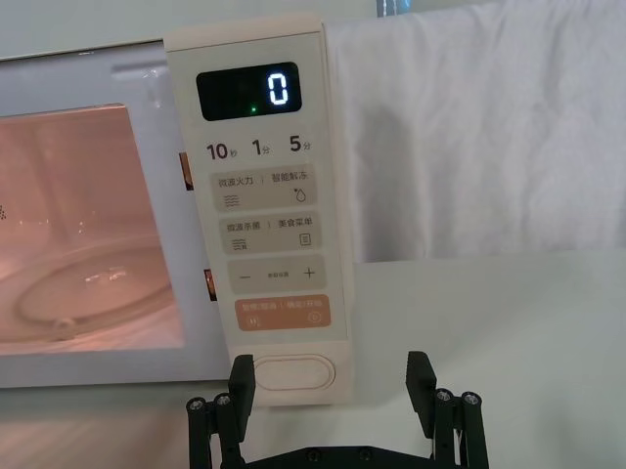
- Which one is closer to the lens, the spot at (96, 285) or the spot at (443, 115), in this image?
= spot at (96, 285)
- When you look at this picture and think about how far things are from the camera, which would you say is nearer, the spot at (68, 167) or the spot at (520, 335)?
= spot at (520, 335)
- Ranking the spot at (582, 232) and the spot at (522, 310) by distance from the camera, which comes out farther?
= spot at (582, 232)
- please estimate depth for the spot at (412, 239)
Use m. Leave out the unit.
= 0.576
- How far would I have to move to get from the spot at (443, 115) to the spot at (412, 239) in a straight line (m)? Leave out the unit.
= 0.180
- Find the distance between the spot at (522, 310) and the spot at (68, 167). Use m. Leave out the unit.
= 0.572
